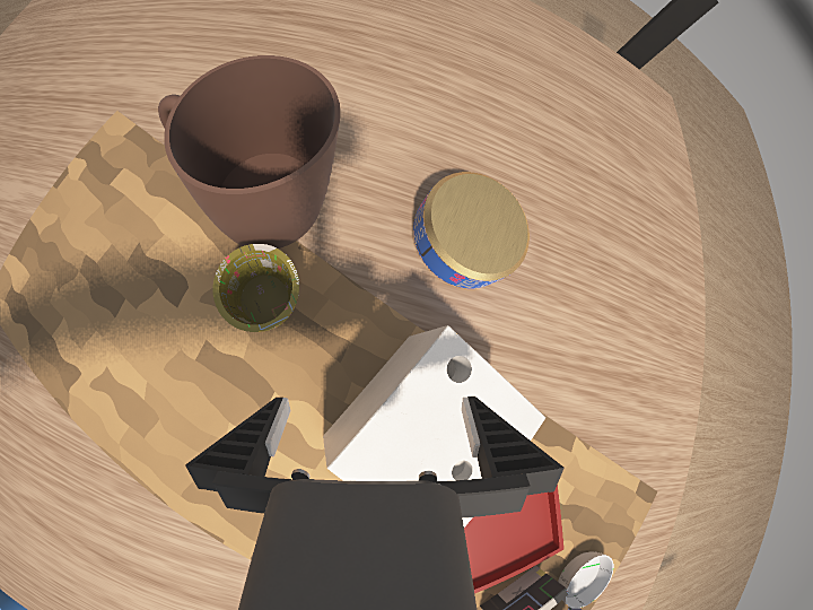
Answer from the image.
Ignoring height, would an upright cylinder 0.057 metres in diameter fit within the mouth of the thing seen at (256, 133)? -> yes
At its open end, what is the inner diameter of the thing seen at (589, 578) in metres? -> 0.060
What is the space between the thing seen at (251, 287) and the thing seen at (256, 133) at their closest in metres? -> 0.005
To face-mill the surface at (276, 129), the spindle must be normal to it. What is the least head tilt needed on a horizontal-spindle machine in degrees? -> 4
